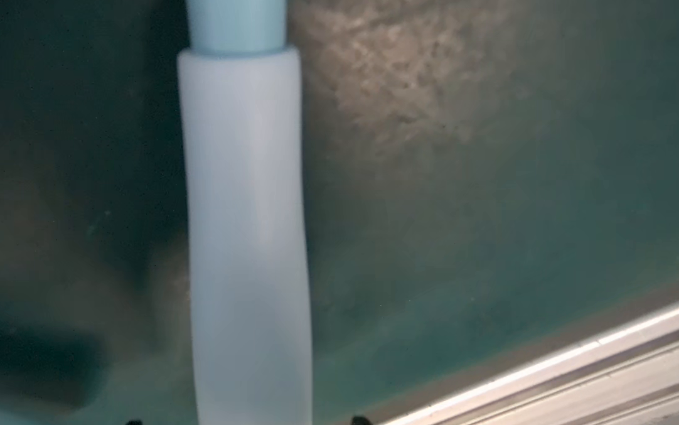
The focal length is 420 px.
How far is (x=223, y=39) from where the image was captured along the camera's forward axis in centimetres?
5.4

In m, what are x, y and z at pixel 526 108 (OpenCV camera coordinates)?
(0.034, -0.019, 0.089)

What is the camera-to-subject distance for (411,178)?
0.09 metres

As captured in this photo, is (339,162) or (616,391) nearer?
(339,162)

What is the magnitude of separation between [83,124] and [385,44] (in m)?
0.06

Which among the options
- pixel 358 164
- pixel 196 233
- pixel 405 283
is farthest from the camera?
pixel 405 283

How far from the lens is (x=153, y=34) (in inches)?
2.43

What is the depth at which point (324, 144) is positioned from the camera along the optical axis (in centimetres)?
8.3

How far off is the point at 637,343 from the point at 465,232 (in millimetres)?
76

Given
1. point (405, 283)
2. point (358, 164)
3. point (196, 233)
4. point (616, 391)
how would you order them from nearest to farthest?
1. point (196, 233)
2. point (358, 164)
3. point (405, 283)
4. point (616, 391)

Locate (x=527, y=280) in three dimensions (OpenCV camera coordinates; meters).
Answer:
(0.046, 0.016, 0.123)

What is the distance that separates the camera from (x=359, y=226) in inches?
3.87

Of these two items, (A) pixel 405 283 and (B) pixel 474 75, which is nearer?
(B) pixel 474 75

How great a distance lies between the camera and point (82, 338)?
0.10 meters

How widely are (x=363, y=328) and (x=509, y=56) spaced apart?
7.3cm

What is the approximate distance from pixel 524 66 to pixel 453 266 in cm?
4.8

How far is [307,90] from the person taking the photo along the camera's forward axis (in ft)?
0.24

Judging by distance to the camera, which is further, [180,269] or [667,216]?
[667,216]

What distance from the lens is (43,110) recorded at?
0.06 metres

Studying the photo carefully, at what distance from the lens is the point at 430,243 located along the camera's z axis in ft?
0.35

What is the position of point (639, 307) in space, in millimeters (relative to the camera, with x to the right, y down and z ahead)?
(81, 23, 141)

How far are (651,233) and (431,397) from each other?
0.07 metres
